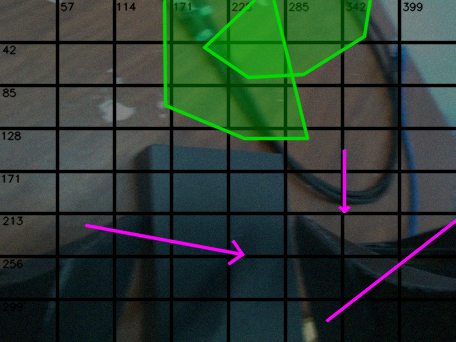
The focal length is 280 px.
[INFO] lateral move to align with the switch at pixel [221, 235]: Right: 0.002 m.
